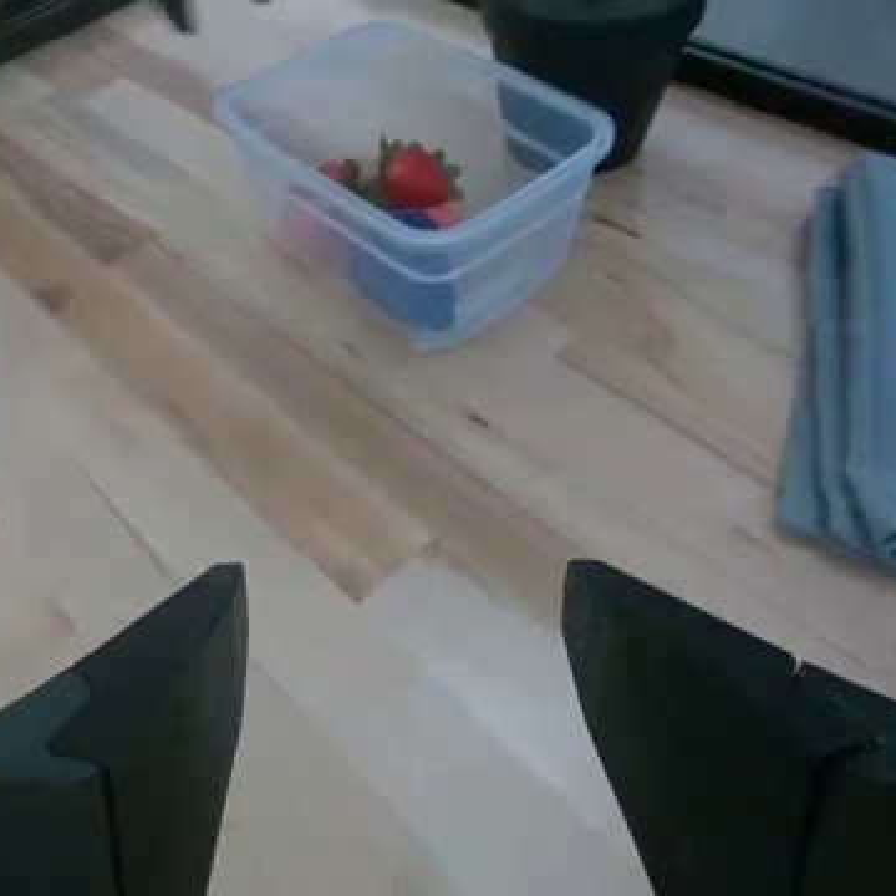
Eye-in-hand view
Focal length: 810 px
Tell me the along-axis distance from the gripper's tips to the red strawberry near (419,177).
About 13.4 in.
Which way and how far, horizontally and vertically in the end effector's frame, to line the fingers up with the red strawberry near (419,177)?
1.3 in to the right and 1.7 in up.
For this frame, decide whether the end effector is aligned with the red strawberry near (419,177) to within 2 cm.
No.
